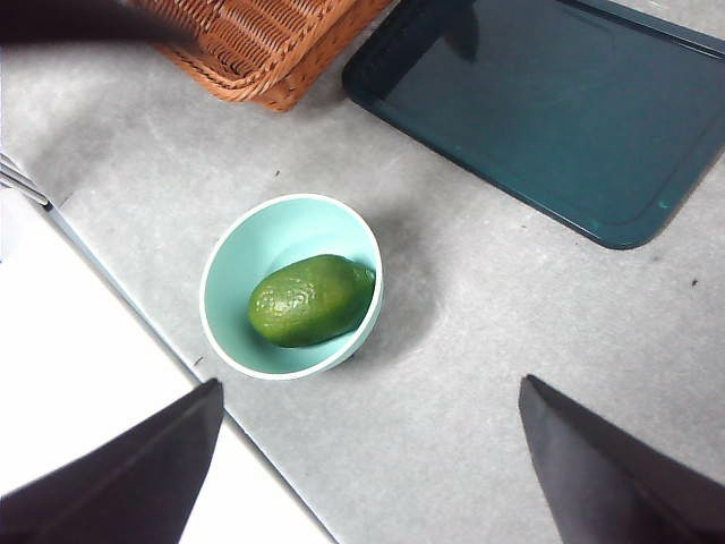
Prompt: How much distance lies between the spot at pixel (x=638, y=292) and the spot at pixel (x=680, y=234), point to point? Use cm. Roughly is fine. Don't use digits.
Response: five centimetres

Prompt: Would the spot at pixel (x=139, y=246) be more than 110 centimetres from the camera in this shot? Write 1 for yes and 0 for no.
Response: 0

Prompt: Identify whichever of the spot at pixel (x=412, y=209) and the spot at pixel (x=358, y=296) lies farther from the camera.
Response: the spot at pixel (x=412, y=209)

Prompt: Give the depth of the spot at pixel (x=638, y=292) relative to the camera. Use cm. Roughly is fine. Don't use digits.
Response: thirty-one centimetres

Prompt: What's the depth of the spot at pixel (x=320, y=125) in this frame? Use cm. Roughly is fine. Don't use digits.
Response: forty-two centimetres

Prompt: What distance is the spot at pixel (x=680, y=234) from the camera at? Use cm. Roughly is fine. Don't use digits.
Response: thirty-one centimetres

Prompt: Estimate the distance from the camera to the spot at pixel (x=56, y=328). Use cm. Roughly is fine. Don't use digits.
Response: forty-two centimetres

